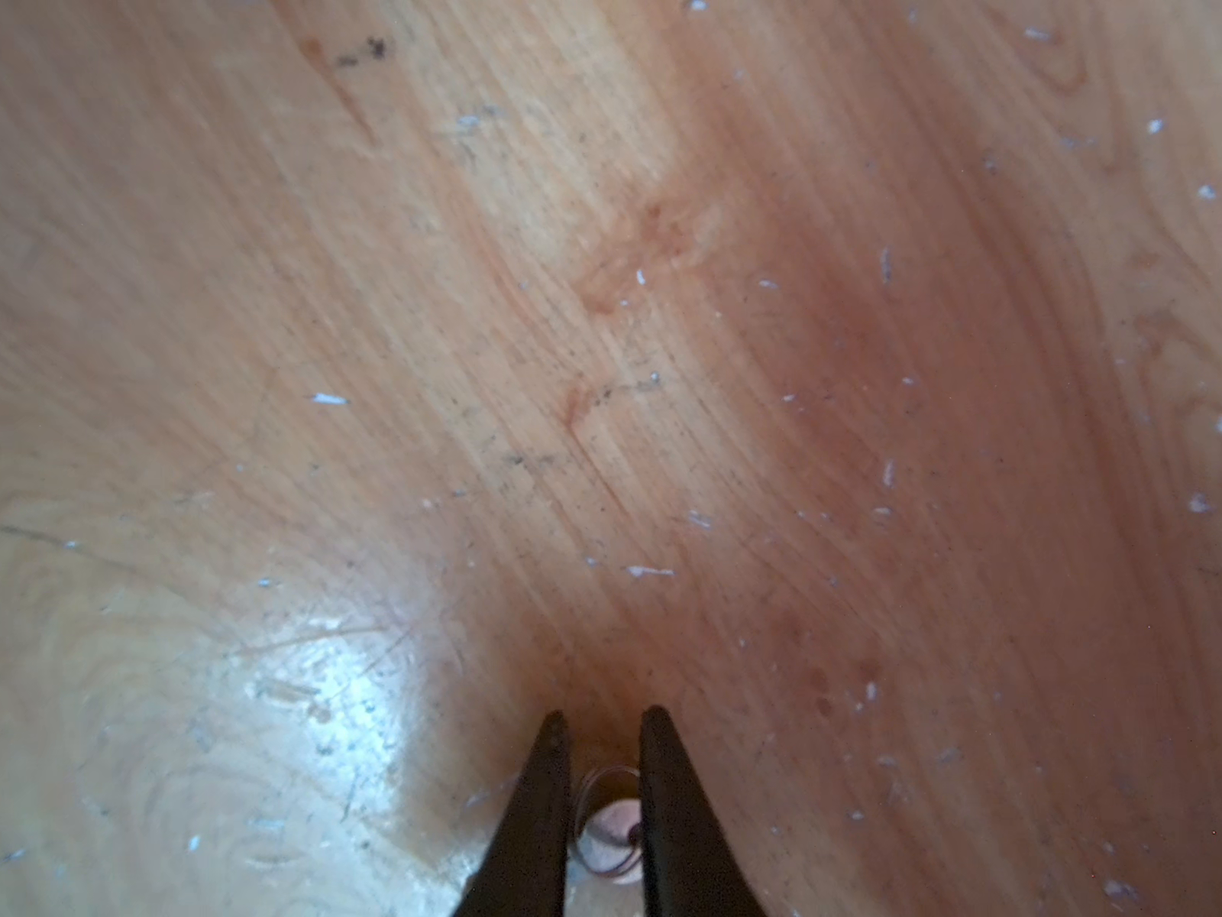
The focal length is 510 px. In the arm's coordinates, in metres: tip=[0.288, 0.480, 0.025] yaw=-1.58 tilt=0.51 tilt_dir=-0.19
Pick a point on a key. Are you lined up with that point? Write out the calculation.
Key: at (610, 830)
Going straight down, the gripper lands at: (600, 721)
Offset right in the image ≈ 0.001 m
Offset up in the image ≈ -0.020 m
Image right, in the arm's axes = (cos(yaw), sin(yaw)) = (cos(-1.58), sin(-1.58)) = (-0.009, -1.000)
Image up, in the arm's axes = (-sin(yaw), cos(yaw)) = (1.000, -0.009)
Move = offset right · image right + offset up · image up = 0.001 · (-0.009, -1.000) + (-0.020) · (1.000, -0.009) = (-0.020, -0.001) m
New position = tip + move = (0.288, 0.480) + (-0.020, -0.001) = (0.268, 0.479) m
Distance to move = √((-0.020)² + (-0.001)²) = 0.02002 m
Lined up (within 0.02 m)? 0.02002 ≥ 0.02, so no
